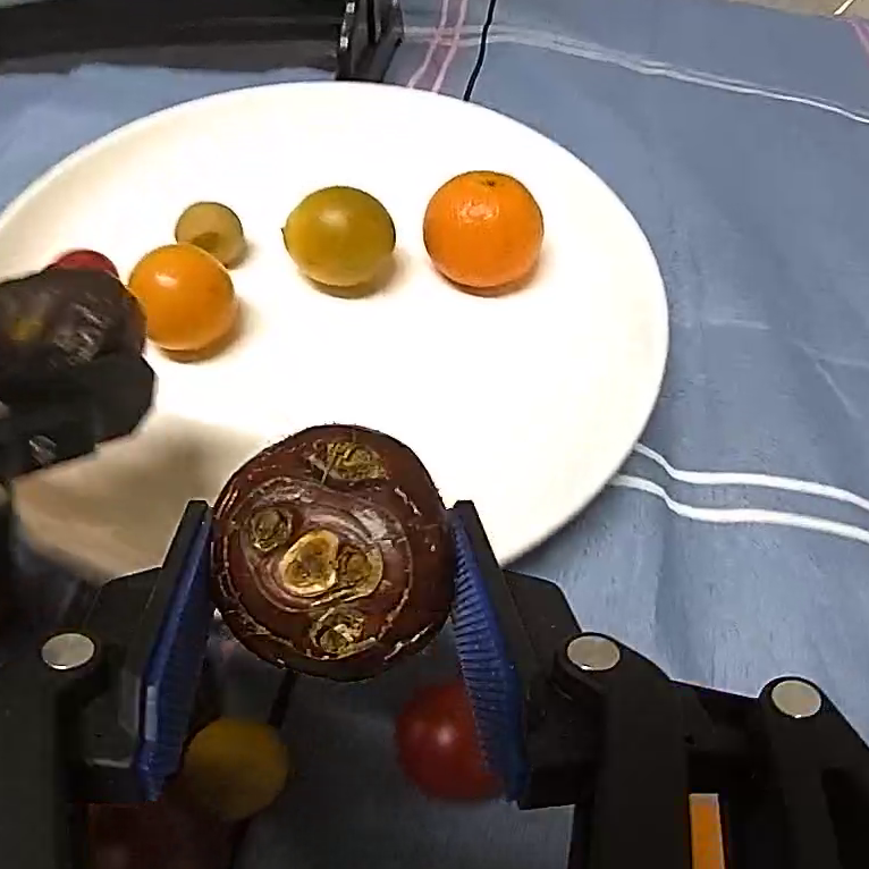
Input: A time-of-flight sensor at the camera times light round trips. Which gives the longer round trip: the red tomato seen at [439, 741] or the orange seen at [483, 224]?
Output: the orange
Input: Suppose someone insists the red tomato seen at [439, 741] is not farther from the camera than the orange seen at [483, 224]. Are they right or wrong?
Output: right
